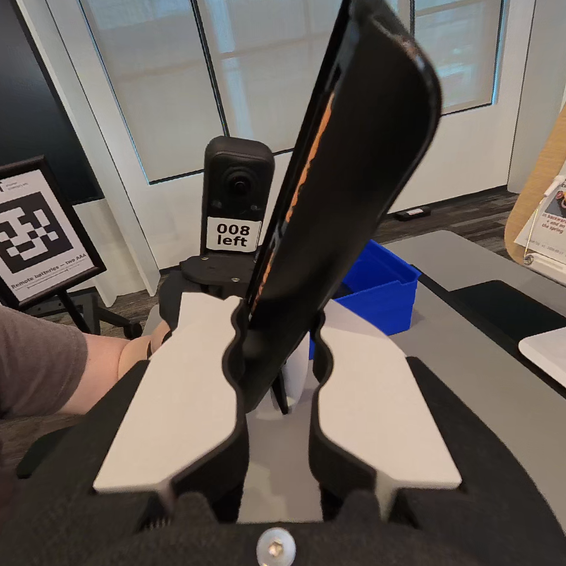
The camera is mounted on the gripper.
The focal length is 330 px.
<question>Pixel (118, 100) from pixel (43, 285), distance, in m? Roughly is fine. Just the number.</question>
<answer>2.2</answer>
<question>What's the extra depth of pixel (241, 104) beyond pixel (361, 483), in m? Roughly is fine. Just the number.</question>
<answer>2.7</answer>
<question>Could you estimate how far pixel (476, 138) is from the camera, in m? Roughly is fine. Just the number.</question>
<answer>3.1</answer>
<question>What's the z-distance of pixel (476, 61) from the camera, in m? Roughly is fine. Just the number.</question>
<answer>2.9</answer>
<question>distance from camera to pixel (534, 400), in m? Roughly is fine. Just the number.</question>
<answer>0.4</answer>
<question>Straight-line distance, pixel (534, 400) to pixel (476, 61), in m? Roughly is fine. Just the number.</question>
<answer>3.4</answer>
